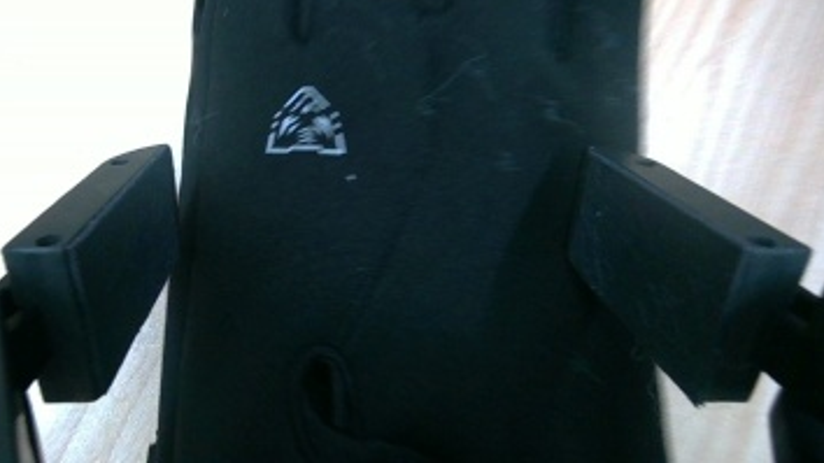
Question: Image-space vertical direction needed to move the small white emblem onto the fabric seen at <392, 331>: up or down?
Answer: down

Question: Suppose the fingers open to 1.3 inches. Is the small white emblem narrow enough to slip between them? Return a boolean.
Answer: True

